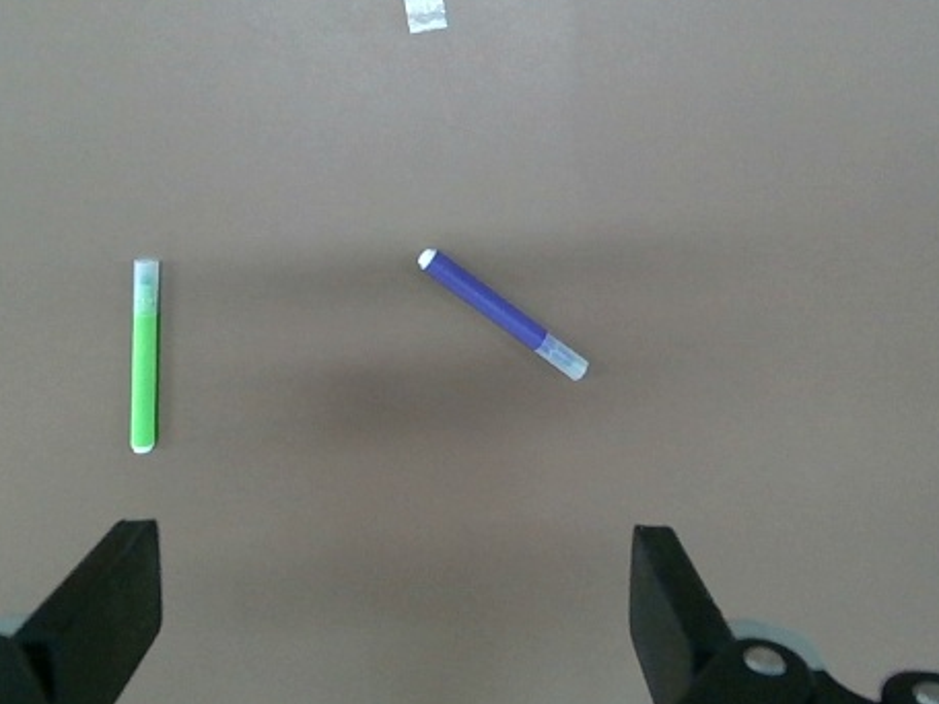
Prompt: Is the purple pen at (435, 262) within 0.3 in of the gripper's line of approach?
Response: no

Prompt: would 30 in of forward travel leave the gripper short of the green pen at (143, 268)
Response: no

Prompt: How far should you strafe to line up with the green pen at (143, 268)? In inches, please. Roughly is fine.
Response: 7 in left

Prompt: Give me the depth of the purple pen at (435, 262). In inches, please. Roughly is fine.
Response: 20 in

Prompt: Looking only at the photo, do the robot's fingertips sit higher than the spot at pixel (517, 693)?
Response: yes

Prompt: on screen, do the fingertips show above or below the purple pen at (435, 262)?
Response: below

